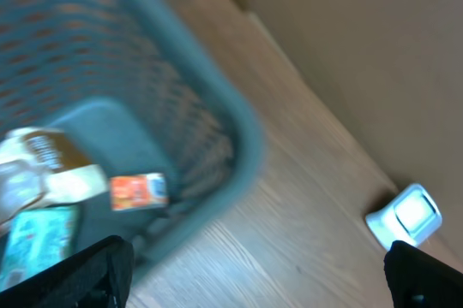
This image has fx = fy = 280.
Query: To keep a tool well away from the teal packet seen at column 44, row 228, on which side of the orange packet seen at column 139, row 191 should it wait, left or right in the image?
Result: Right
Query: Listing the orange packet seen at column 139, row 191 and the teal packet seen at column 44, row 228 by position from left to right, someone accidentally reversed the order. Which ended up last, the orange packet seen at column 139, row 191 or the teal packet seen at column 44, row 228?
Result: The teal packet
